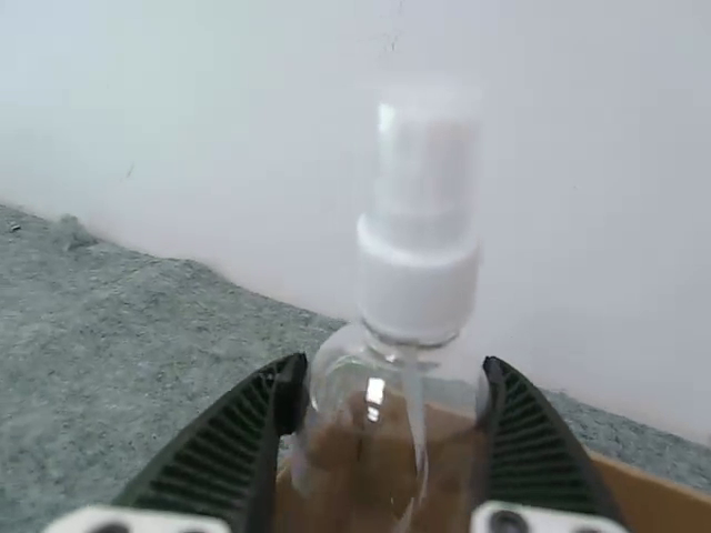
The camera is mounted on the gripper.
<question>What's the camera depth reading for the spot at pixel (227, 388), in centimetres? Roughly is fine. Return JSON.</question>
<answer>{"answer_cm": 24}</answer>
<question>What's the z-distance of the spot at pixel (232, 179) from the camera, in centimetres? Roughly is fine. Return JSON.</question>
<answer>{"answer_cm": 31}</answer>
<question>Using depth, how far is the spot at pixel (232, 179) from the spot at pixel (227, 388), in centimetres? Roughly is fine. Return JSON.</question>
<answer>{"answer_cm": 13}</answer>
